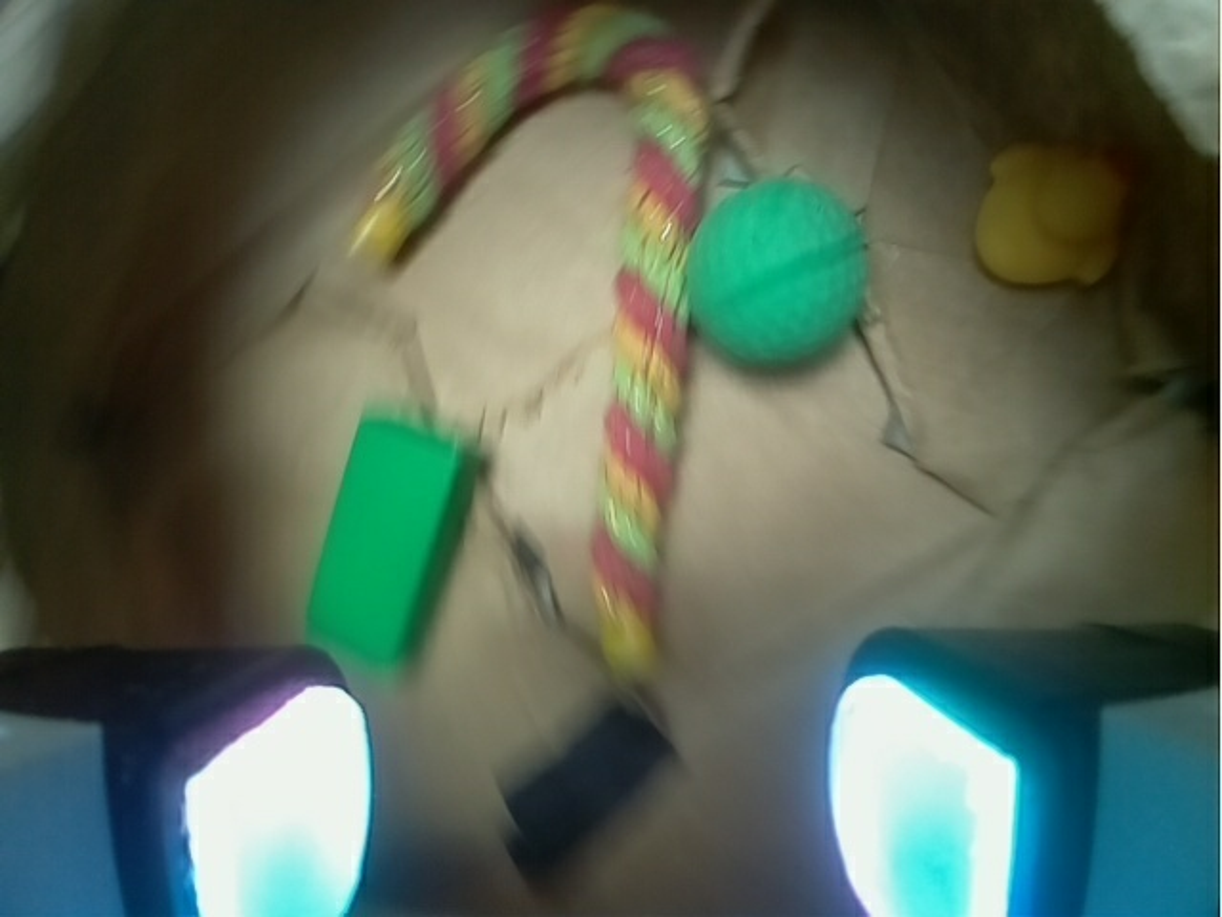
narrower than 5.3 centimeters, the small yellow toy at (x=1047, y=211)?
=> yes
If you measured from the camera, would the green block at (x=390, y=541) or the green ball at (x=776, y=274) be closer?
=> the green ball
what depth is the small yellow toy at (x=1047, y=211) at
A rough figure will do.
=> 13 centimeters
